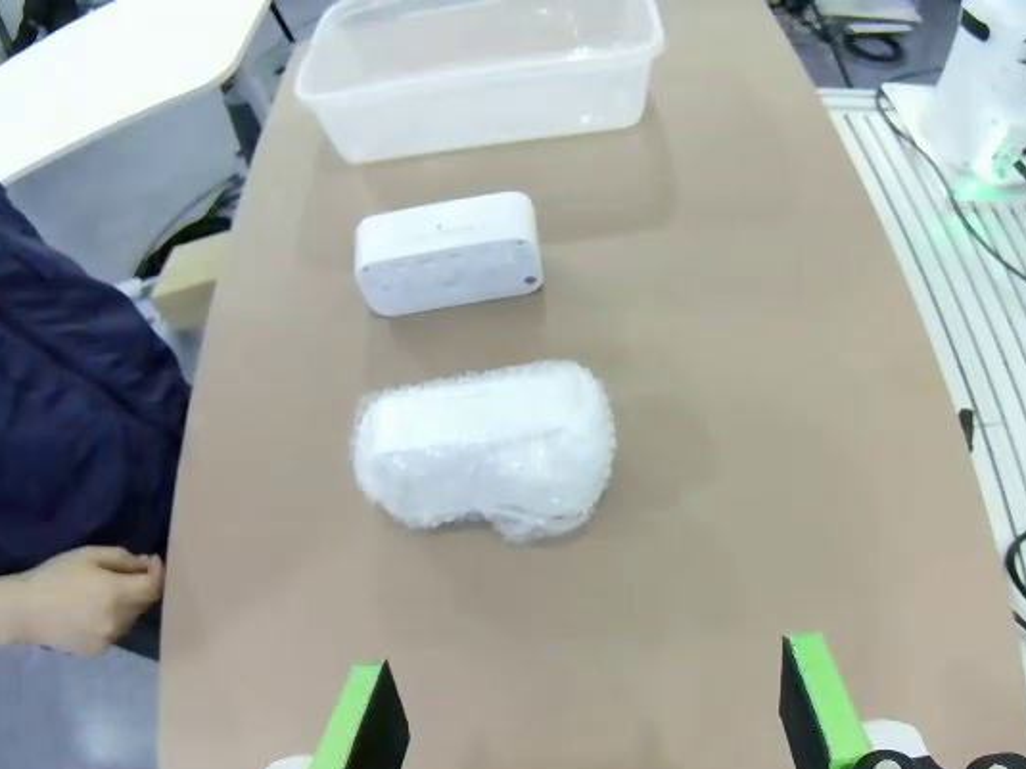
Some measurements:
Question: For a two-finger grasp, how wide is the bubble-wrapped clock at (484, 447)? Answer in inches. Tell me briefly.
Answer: Around 3.9 inches, I'd say.

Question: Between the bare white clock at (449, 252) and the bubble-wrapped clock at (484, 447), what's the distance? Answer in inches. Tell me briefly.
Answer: Approximately 6.6 inches.

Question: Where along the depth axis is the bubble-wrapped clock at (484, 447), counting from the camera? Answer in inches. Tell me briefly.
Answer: Depth: 15.3 inches.

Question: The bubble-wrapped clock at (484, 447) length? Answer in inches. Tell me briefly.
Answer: 6.1 inches end to end.

